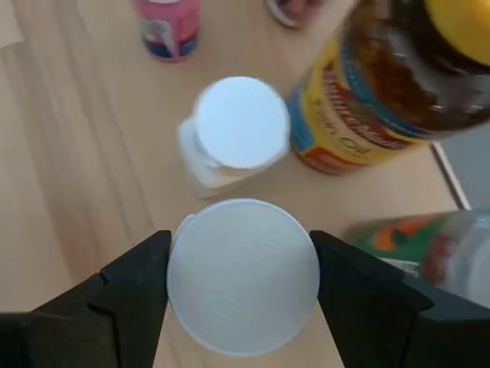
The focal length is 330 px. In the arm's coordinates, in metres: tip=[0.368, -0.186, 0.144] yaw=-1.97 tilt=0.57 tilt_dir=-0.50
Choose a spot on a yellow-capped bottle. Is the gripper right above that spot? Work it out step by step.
Yellow-capped bottle: pixel (427, 64)
Spot straight below the gripper: (245, 241)
Error right in the image ≈ 0.063 m
Error up in the image ≈ 0.060 m
Image right, in the arm's axes = (cos(yaw), sin(yaw)) = (cos(-1.97), sin(-1.97)) = (-0.389, -0.921)
Image up, in the arm's axes = (-sin(yaw), cos(yaw)) = (0.921, -0.389)
Move = error right · image right + error up · image up = 0.063 · (-0.389, -0.921) + 0.060 · (0.921, -0.389) = (0.031, -0.081) m
New position = tip + move = (0.368, -0.186) + (0.031, -0.081) = (0.399, -0.267) m
Length of the move = √(0.031² + (-0.081)²) = 0.087 m
Lined up (within 0.02 m)? 0.087 ≥ 0.02, so no
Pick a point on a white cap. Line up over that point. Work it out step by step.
White cap: pixel (241, 118)
Spot straight below the gripper: (245, 241)
Error right in the image ≈ 0.001 m
Error up in the image ≈ 0.051 m
Image right, in the arm's axes = (cos(yaw), sin(yaw)) = (cos(-1.97), sin(-1.97)) = (-0.389, -0.921)
Image up, in the arm's axes = (-sin(yaw), cos(yaw)) = (0.921, -0.389)
Move = error right · image right + error up · image up = 0.001 · (-0.389, -0.921) + 0.051 · (0.921, -0.389) = (0.047, -0.021) m
New position = tip + move = (0.368, -0.186) + (0.047, -0.021) = (0.415, -0.207) m
Length of the move = √(0.047² + (-0.021)²) = 0.051 m
Already lined up (within 0.02 m)? 0.051 ≥ 0.02, so no
